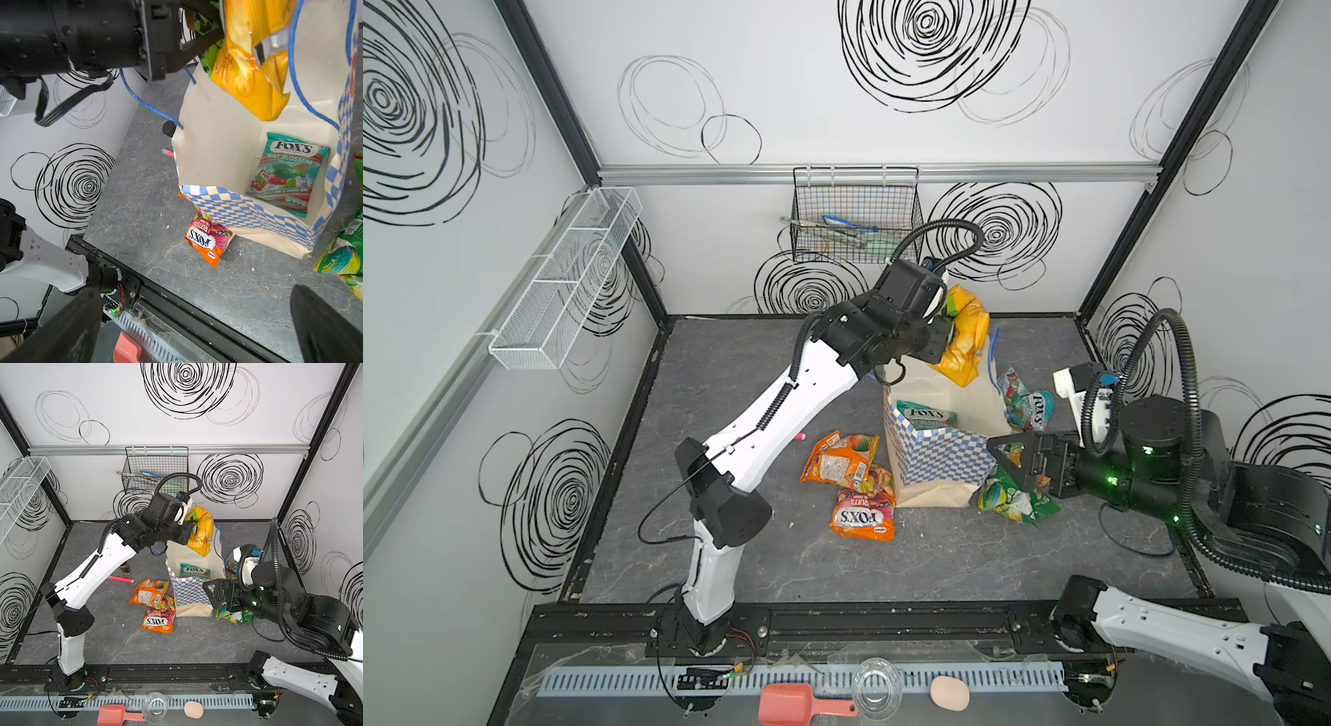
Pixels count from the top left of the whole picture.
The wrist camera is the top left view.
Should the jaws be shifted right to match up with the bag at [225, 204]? yes
